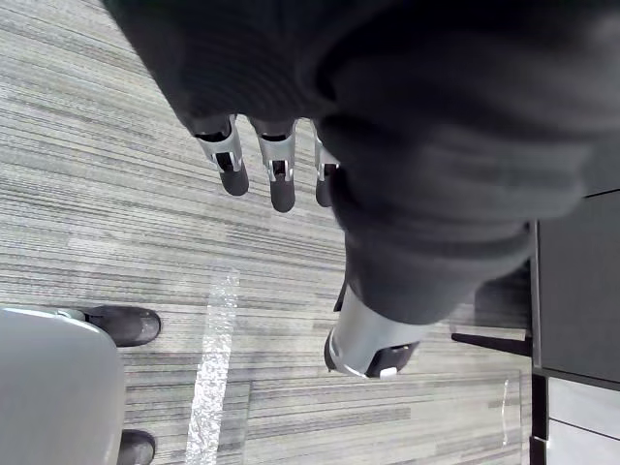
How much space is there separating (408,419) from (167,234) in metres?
0.76

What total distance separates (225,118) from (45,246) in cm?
60.0

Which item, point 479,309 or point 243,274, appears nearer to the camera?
point 243,274

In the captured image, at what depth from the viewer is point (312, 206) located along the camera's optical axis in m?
0.74

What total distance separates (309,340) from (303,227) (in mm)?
277

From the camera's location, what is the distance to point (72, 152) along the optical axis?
1.752 feet

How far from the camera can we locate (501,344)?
67.5cm

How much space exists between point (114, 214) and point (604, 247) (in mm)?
943

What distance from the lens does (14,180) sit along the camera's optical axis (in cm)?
49.2

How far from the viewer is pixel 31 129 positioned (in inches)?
20.07

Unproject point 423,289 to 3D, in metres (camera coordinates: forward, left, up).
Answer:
(0.063, -0.023, -0.010)

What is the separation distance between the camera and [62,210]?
519 mm

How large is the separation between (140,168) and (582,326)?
0.92 m

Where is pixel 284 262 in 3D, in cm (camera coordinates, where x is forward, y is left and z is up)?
(69.3, 8.3, -4.7)

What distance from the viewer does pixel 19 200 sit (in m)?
0.49

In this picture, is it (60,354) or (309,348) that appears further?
(309,348)

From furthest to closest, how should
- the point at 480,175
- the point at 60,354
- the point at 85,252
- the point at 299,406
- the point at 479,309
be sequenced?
1. the point at 479,309
2. the point at 299,406
3. the point at 85,252
4. the point at 60,354
5. the point at 480,175

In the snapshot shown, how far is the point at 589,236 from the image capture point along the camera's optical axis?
0.58 metres

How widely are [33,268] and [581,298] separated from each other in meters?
1.01

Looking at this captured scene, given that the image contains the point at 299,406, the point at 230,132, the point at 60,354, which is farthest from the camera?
the point at 299,406

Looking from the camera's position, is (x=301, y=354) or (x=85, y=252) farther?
(x=301, y=354)

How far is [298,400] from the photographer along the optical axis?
670 mm

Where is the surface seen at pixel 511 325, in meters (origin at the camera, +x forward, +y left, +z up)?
(1.018, -0.677, -0.292)
